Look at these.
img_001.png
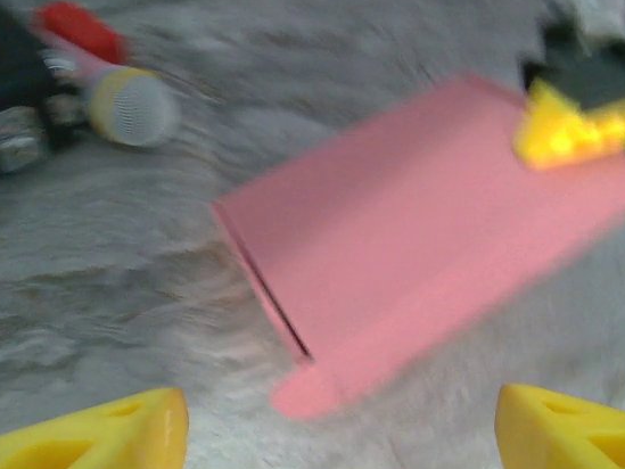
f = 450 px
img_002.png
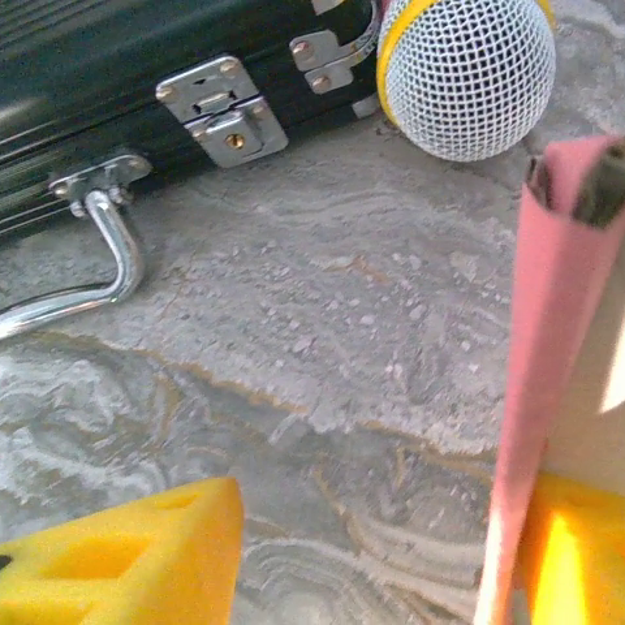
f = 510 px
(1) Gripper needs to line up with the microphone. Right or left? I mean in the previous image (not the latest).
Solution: left
